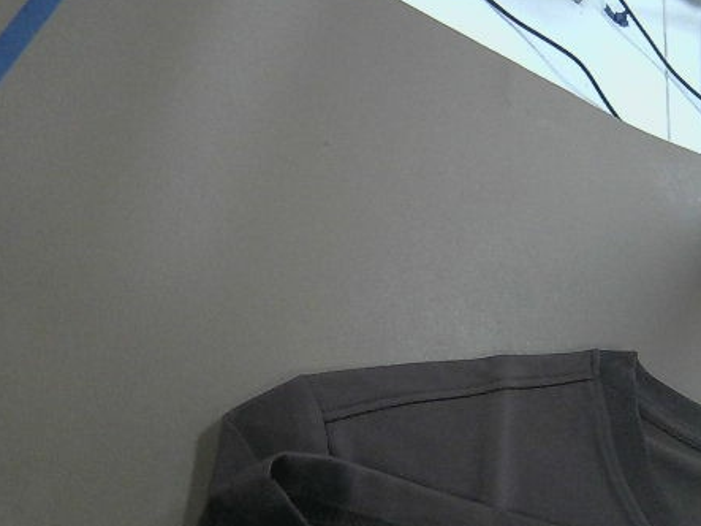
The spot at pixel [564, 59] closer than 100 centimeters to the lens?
yes
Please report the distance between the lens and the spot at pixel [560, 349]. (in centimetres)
31.2 centimeters
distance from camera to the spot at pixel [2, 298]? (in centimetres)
23.5 centimeters
